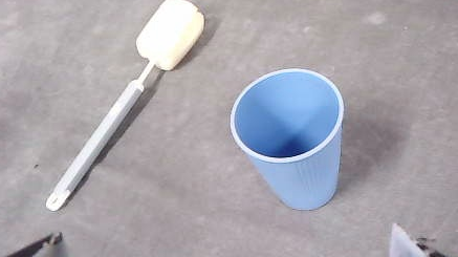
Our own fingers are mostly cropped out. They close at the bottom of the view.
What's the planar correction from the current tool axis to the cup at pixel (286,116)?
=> 46 mm right, then 43 mm down
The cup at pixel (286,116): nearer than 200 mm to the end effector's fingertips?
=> no
